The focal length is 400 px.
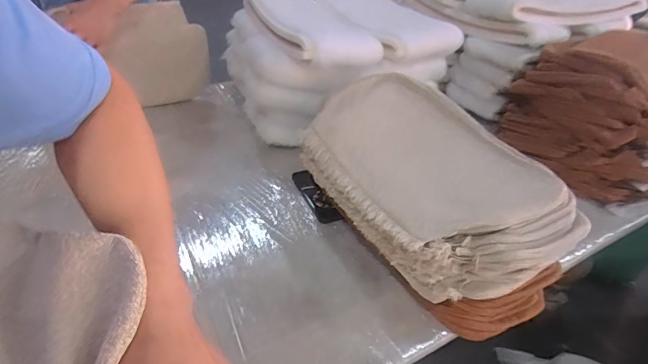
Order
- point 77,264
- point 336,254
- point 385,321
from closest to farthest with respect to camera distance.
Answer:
point 77,264 → point 385,321 → point 336,254

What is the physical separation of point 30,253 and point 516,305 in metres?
0.64

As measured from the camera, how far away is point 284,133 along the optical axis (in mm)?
934

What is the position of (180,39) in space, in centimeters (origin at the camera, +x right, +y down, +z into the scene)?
(-38.0, -37.9, 106.8)

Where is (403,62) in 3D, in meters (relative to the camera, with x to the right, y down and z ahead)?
(0.184, -0.275, 0.928)

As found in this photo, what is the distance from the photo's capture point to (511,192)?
612 millimetres

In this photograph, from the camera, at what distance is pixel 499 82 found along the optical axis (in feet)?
3.54

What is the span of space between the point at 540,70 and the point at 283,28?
1.931 ft

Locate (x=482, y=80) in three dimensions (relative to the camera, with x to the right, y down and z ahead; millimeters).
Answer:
(447, -285, 1135)

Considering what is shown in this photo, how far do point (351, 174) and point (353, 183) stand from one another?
2.0cm

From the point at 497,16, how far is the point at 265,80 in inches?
24.34

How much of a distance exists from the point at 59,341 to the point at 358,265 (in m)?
0.47

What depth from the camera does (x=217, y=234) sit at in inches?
29.11

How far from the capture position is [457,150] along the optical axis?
724 millimetres

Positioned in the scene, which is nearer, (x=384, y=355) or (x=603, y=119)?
(x=384, y=355)

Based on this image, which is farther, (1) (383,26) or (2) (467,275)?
(1) (383,26)

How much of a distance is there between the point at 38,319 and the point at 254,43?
814 mm

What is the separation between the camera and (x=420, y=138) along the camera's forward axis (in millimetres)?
748

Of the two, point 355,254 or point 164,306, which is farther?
point 355,254

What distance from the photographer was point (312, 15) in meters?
1.08

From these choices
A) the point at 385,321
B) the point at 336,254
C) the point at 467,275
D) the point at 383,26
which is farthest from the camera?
the point at 383,26

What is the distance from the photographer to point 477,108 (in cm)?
115.5

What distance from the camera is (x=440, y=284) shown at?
567 mm
